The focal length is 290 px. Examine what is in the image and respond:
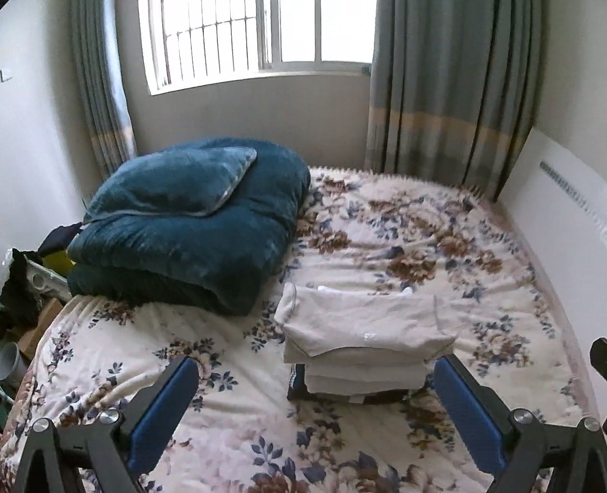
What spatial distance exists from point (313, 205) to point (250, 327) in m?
0.596

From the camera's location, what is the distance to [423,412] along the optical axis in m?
0.518

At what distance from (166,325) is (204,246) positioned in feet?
0.869

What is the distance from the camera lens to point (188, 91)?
154.1 centimetres

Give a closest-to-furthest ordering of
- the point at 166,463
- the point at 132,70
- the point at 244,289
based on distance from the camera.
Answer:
the point at 166,463, the point at 244,289, the point at 132,70

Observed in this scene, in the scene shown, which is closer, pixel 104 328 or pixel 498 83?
pixel 104 328

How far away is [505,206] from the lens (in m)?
1.250

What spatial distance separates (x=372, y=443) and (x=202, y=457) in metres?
0.361

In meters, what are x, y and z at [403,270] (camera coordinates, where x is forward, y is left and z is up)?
(0.849, -0.309, -0.071)

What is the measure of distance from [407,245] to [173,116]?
168.1 centimetres

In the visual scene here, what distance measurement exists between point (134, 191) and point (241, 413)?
802 mm

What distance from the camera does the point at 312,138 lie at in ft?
5.248

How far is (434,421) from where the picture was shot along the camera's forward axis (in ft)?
1.634

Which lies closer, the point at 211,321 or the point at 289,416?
the point at 289,416

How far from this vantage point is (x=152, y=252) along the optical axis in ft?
2.287

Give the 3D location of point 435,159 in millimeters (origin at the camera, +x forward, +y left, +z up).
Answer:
(1401, -711, 489)

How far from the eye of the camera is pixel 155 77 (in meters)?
1.536

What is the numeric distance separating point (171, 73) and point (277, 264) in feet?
5.736

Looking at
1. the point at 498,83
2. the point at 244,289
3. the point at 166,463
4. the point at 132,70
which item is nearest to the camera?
the point at 166,463

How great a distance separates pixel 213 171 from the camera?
0.886 m

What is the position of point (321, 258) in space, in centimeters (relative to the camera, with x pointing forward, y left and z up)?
(91.5, -5.8, -3.8)

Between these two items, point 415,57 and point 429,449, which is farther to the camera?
point 415,57

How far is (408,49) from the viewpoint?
1.064 m
